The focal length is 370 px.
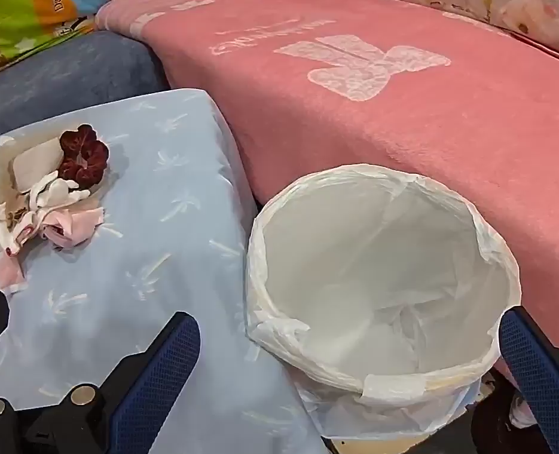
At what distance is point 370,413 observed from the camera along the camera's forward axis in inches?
10.29

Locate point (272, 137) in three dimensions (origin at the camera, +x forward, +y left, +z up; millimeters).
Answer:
(541, 12, 133)

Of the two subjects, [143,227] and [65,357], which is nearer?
[65,357]

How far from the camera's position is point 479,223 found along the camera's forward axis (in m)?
0.334

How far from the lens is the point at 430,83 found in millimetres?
497

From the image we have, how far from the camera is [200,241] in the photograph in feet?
1.153

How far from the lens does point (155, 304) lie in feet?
0.990

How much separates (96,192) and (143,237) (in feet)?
0.323

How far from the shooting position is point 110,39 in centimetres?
85.6

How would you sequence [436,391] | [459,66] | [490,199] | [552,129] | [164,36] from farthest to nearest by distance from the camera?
[164,36] → [459,66] → [552,129] → [490,199] → [436,391]

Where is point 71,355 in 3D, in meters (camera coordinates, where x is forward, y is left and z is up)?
(0.267, 0.182, -0.107)

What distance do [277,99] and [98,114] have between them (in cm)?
29.9

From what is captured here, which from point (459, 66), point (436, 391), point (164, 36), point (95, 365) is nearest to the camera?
point (436, 391)

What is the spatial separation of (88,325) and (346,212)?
0.297m

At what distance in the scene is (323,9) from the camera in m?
0.780

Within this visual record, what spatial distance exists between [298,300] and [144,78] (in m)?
0.675

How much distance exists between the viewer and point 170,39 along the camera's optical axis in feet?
2.288

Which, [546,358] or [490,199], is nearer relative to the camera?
[546,358]

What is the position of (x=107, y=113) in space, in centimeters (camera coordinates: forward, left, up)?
(53.8, 28.6, 17.6)

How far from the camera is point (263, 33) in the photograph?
25.17 inches

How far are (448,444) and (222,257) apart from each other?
87.2cm

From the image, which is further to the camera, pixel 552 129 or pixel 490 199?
pixel 552 129

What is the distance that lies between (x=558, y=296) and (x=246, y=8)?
87.1 centimetres
